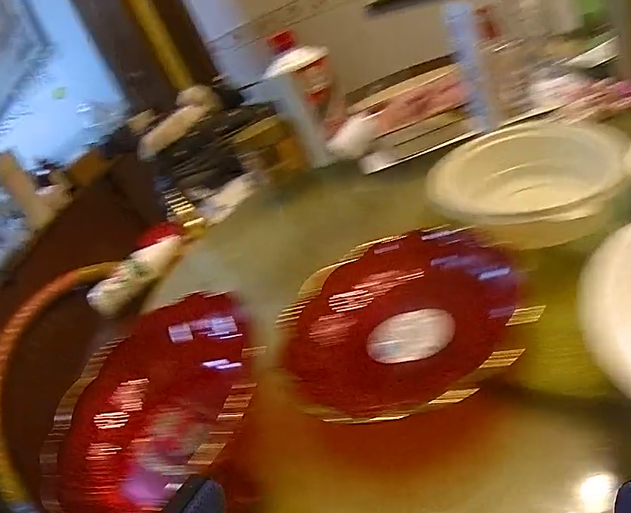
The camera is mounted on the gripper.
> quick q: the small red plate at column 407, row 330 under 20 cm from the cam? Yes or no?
no
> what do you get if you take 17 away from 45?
twenty-eight (28)
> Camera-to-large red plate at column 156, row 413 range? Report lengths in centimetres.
34.8
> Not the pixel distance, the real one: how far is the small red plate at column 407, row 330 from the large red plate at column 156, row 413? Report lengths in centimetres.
21.2
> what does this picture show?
it's a blurry, tilted view of a cluttered table with two shiny red plates and some off-white bowls on it.
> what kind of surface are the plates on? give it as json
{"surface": "glossy, reflective tabletop"}
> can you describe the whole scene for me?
two shiny red plates with scalloped edges sit on a glossy table, with pale bowls over to the right. behind them there's a clutter of bottles and other household items near a wall. the whole shot is tilted and pretty blurry.
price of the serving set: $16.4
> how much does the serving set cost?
the serving set costs $16.4.
